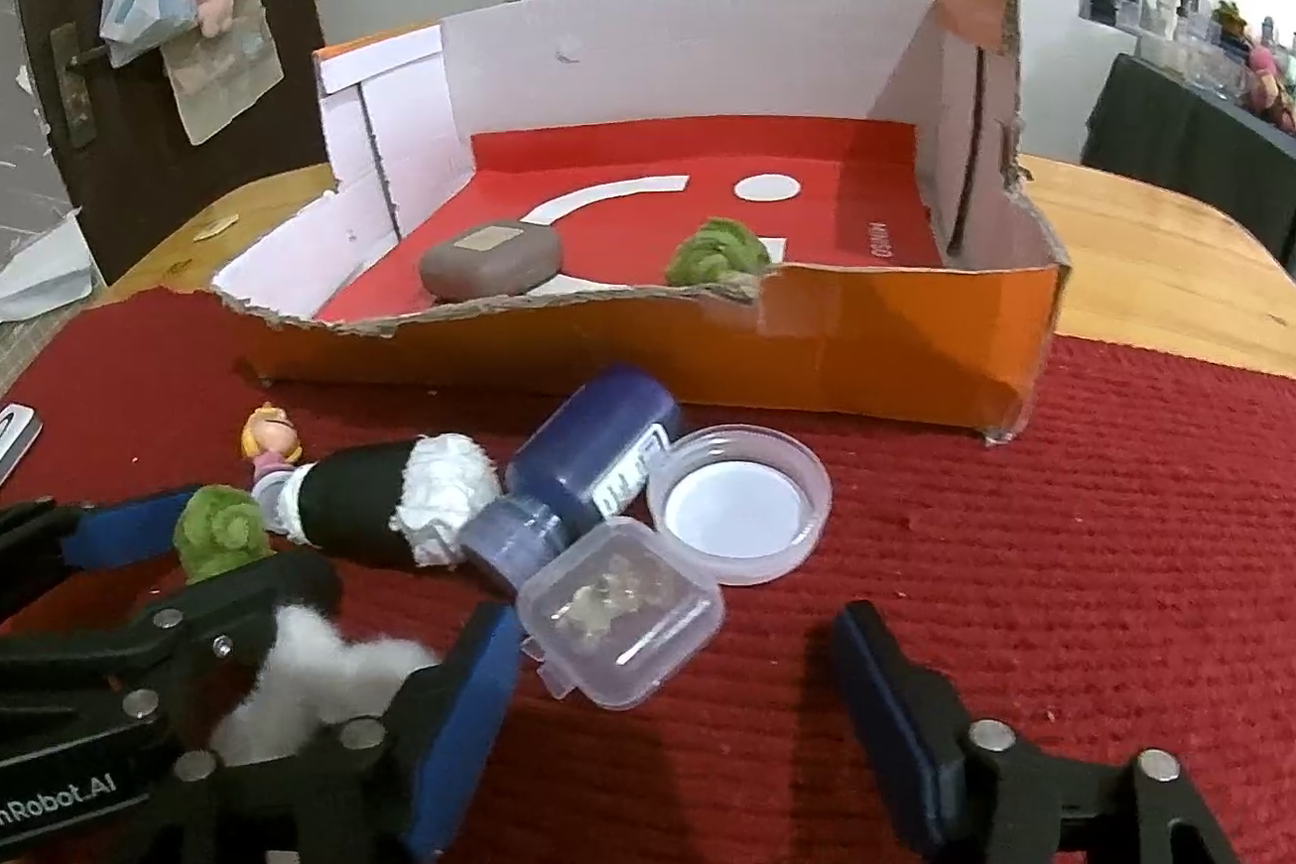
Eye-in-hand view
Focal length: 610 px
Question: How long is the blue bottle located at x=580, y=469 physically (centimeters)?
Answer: 5.9 centimeters

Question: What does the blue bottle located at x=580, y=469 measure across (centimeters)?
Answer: 2.5 centimeters

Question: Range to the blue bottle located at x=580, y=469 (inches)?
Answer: 5.1 inches

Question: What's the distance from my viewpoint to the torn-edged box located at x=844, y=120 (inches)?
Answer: 10.8 inches

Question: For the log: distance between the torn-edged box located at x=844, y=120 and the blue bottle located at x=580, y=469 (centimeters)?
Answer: 25.3 centimeters

